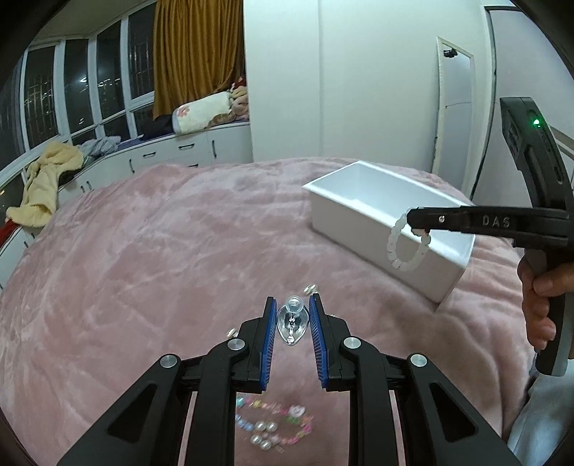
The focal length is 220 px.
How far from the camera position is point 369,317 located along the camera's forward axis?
27.2cm

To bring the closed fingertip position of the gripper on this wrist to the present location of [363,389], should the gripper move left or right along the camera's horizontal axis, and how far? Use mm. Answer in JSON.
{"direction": "right", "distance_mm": 22}

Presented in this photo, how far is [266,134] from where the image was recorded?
1.094 m

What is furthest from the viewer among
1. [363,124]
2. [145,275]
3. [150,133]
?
[150,133]

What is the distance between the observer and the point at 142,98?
1.483m

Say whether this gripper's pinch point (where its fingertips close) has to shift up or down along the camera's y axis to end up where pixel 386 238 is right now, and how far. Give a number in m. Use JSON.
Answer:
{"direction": "up", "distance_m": 0.047}

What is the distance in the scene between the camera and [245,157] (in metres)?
1.471

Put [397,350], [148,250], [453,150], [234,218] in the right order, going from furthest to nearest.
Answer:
[453,150] > [234,218] > [148,250] > [397,350]

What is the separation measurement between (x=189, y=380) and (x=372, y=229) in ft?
1.005

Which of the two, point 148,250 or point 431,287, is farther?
point 148,250

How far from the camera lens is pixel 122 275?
0.307 m

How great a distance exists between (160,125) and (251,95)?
0.948 m

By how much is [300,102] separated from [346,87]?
29.7 centimetres

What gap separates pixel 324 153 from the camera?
1.252 metres

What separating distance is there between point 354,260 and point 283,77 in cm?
104.2

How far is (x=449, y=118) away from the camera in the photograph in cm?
120.7

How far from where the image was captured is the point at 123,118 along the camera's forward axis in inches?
62.98

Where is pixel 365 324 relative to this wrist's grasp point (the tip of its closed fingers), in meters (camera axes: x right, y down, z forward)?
(0.100, 0.067, 0.135)

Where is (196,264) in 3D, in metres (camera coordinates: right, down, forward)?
(-0.156, 0.029, 0.350)

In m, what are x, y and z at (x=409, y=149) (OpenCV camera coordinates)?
(0.799, -0.654, 1.207)

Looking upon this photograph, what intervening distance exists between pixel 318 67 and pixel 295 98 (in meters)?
0.217

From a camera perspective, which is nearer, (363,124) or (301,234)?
(301,234)

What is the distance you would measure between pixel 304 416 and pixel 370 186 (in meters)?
0.444

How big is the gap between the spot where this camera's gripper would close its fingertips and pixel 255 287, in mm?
196

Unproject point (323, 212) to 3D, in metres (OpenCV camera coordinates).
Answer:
(0.061, -0.061, 0.382)

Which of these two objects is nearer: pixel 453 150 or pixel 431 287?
pixel 431 287

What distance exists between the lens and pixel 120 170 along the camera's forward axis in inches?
55.61
